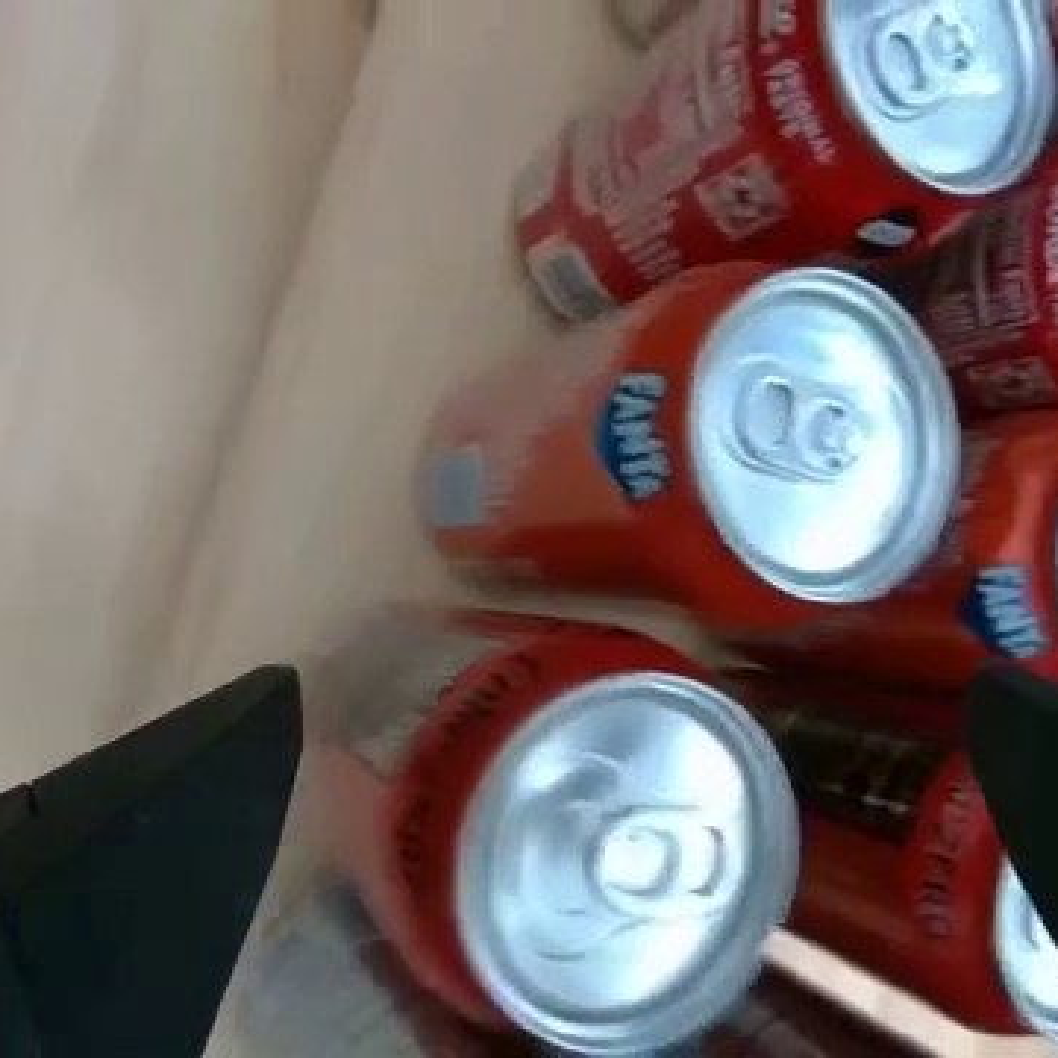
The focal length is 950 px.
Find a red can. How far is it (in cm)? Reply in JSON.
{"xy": [818, 121], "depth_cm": 16.2}
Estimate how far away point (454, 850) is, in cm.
12.7
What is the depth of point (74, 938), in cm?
6.6
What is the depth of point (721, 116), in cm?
17.4
